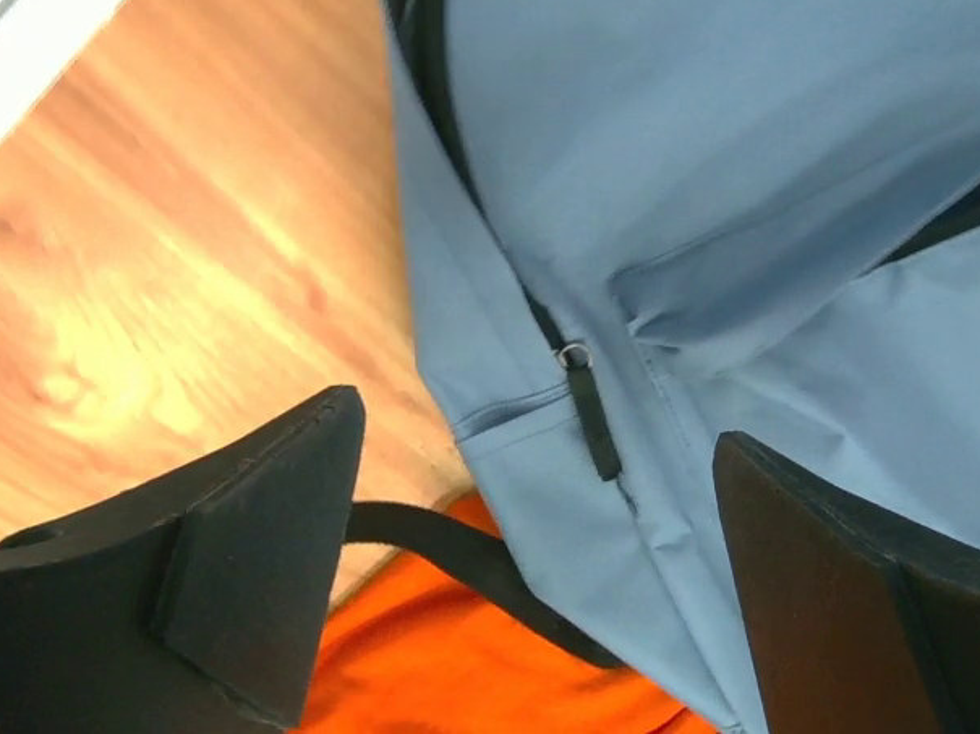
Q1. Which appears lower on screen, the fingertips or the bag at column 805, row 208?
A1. the fingertips

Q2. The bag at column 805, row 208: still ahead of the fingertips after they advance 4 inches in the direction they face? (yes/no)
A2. yes

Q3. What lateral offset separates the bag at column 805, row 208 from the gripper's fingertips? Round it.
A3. 10 centimeters to the right

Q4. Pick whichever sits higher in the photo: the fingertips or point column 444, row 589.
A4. the fingertips

